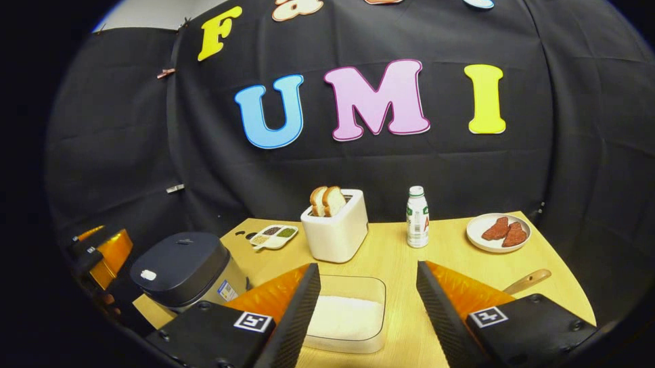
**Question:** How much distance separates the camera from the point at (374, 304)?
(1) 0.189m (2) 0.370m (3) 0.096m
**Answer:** 2

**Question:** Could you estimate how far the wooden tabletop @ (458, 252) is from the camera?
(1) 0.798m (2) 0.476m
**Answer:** 2

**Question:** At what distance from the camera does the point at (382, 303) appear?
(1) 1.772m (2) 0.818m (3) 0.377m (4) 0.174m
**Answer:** 3

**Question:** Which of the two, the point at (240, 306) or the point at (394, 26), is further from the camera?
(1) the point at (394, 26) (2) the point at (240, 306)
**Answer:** 1

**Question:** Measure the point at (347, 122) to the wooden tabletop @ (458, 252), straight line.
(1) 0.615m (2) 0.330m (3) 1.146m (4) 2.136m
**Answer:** 1

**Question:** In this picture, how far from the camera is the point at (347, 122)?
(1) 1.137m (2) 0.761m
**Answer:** 2

